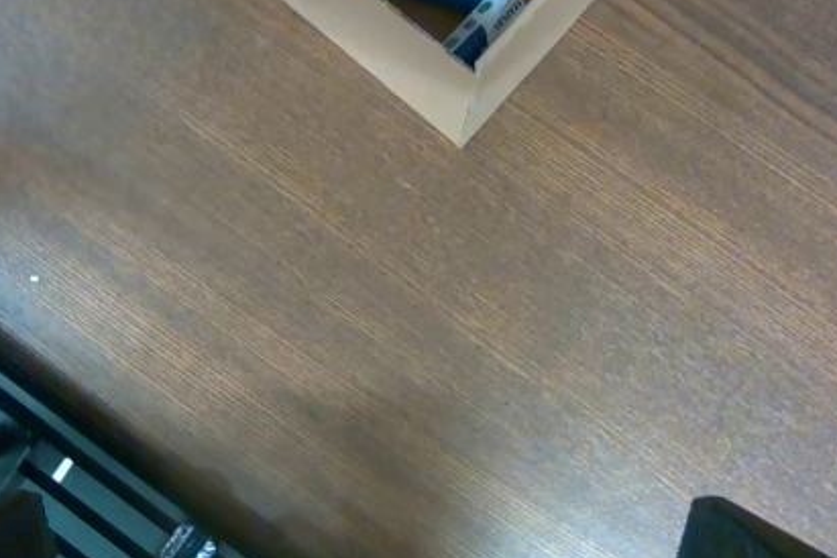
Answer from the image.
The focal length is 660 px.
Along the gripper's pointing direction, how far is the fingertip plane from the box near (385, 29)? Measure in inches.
Roughly 7.9 in
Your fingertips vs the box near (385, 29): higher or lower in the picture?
Lower
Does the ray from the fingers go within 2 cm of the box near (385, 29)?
No
